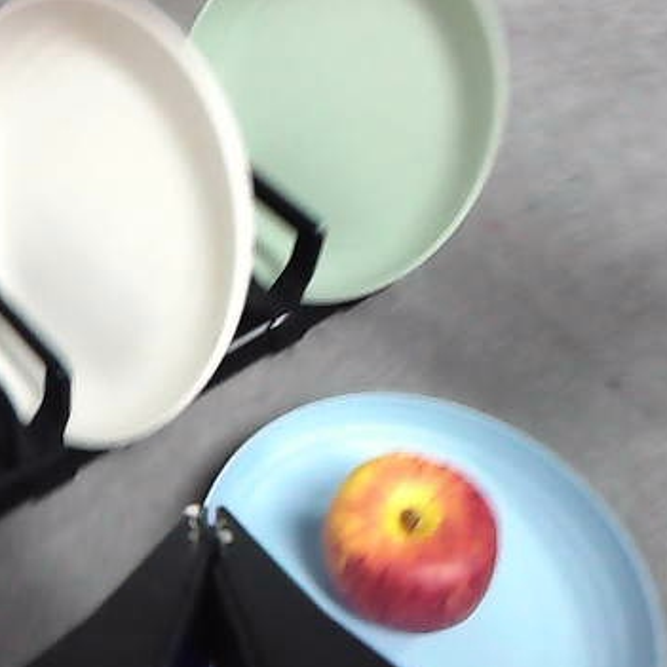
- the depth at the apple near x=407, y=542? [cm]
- 34.5 cm
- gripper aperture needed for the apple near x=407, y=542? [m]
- 0.069 m
